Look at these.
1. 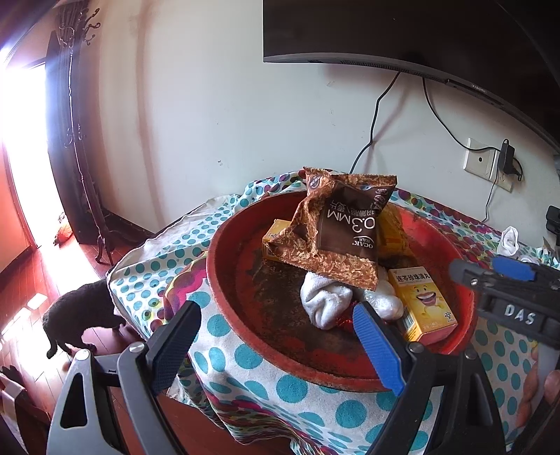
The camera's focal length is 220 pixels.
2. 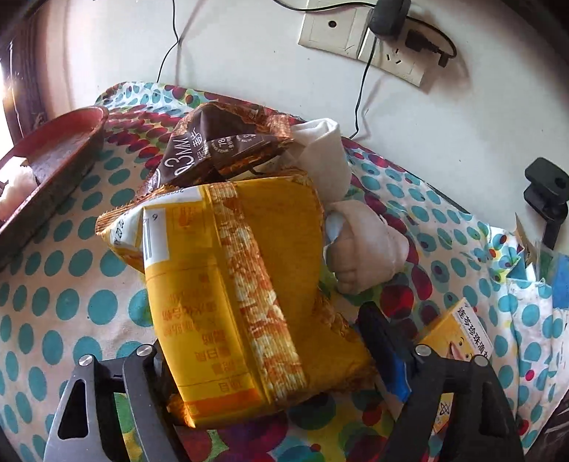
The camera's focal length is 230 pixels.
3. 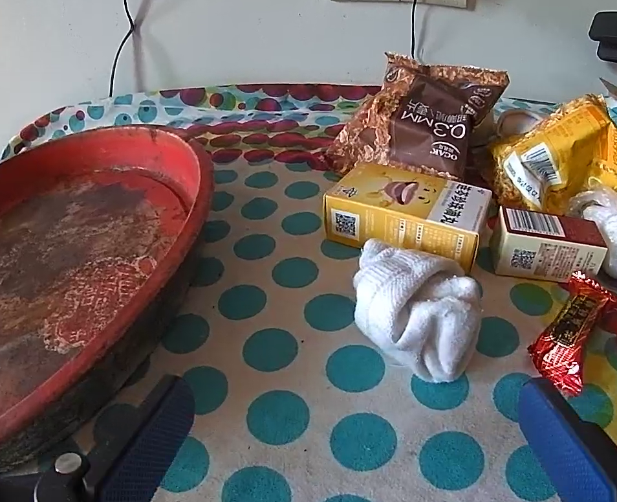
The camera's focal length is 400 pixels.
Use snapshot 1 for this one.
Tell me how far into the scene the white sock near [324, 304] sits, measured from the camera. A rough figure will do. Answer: 7 inches
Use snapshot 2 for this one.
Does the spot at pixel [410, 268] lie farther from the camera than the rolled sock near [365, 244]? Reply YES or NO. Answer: YES
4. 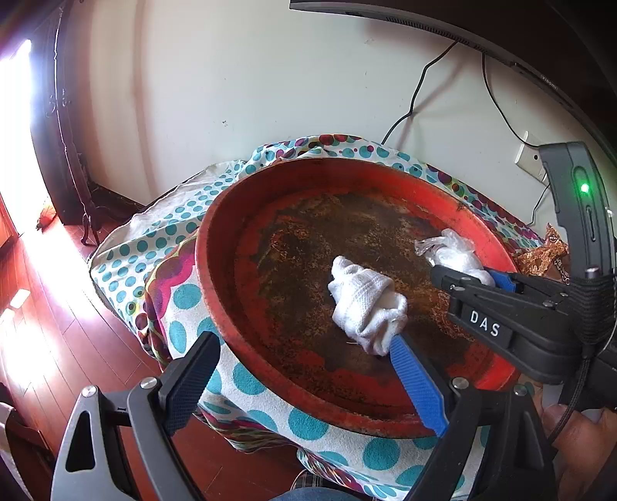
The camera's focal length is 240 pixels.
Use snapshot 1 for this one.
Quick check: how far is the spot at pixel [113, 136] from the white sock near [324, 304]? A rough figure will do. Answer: 62 inches
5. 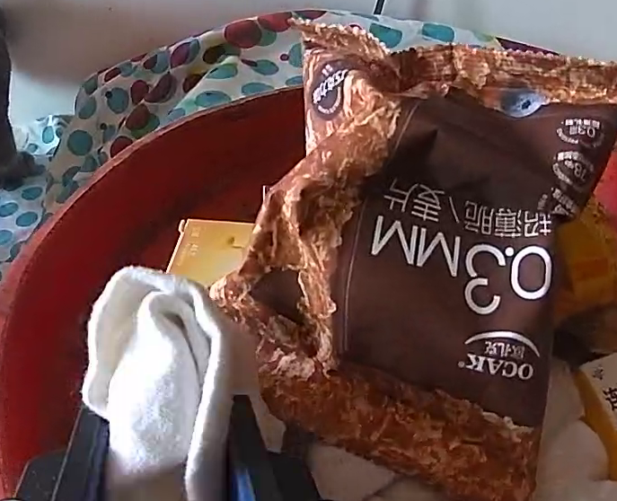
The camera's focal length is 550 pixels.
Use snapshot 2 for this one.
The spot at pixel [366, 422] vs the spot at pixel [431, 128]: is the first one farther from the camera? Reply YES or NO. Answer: NO
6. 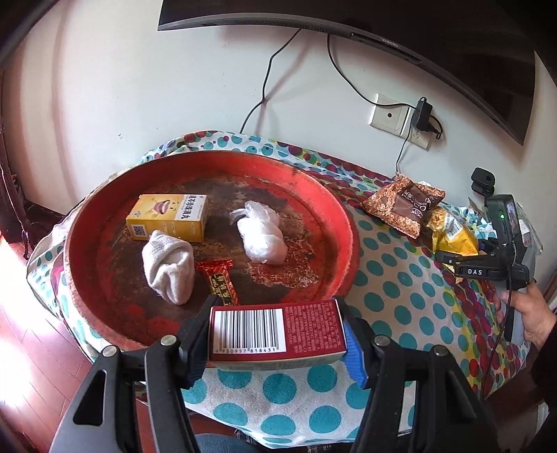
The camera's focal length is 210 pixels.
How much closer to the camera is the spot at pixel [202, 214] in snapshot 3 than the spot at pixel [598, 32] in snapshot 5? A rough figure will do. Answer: 9 inches
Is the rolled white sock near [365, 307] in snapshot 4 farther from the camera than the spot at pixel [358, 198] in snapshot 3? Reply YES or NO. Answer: NO
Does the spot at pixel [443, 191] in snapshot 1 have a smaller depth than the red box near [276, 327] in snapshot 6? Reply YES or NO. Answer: NO
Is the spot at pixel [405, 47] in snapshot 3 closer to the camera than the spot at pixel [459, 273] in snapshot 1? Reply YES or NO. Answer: NO
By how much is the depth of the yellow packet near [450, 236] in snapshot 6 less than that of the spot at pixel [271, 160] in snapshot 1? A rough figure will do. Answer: 15 inches
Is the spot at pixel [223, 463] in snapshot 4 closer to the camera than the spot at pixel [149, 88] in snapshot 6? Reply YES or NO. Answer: NO
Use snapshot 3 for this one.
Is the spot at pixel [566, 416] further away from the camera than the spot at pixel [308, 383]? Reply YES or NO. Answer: NO
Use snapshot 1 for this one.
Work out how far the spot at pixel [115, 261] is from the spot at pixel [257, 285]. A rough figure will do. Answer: 53 inches
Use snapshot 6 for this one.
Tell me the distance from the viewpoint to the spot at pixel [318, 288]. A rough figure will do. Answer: 8 inches
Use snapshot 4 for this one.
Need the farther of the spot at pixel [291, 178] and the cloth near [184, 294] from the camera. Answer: The spot at pixel [291, 178]
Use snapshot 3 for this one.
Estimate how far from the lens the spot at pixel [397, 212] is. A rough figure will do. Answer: 8 inches
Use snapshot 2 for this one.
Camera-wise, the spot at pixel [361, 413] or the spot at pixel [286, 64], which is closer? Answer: The spot at pixel [361, 413]
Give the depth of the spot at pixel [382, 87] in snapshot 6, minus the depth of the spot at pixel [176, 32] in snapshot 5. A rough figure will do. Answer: -6 inches
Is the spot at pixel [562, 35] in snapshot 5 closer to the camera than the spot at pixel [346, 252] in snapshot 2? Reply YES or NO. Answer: NO
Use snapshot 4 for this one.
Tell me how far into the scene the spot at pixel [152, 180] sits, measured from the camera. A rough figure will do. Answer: 36 inches
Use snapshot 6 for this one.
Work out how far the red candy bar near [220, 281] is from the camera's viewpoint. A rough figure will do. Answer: 7 inches
